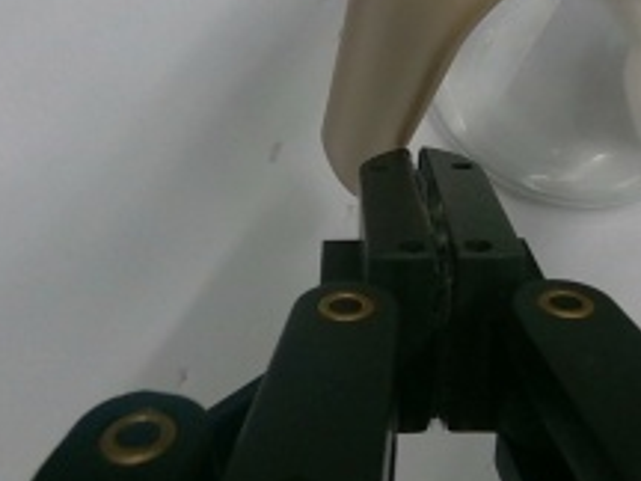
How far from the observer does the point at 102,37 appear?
0.158 meters

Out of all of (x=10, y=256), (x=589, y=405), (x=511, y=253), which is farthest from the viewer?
(x=10, y=256)

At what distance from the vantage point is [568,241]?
15.1 centimetres

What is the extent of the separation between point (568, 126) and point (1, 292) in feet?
0.448

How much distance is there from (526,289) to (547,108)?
9.4cm

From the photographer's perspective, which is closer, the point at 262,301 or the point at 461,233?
the point at 461,233

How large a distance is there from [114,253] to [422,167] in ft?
0.233

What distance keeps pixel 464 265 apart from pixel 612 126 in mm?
99

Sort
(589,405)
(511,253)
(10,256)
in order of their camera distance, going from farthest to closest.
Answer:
(10,256) → (511,253) → (589,405)

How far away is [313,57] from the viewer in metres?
0.160

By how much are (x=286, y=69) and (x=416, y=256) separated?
0.089 m

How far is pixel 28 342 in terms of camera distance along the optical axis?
0.457 feet

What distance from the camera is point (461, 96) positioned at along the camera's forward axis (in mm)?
158

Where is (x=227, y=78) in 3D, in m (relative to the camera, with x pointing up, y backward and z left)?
(0.040, -0.157, 0.022)

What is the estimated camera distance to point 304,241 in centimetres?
14.8

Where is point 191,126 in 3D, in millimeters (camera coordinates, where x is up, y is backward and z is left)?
(27, -154, 30)

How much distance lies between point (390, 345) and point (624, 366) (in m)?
0.024

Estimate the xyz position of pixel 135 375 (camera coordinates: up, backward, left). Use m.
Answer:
(-0.028, -0.138, 0.038)

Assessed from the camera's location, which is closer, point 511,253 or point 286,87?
point 511,253

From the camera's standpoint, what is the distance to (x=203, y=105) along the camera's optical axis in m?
0.155

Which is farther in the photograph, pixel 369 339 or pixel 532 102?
pixel 532 102

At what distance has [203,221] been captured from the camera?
0.148m

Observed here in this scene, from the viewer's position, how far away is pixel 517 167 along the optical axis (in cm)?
15.3
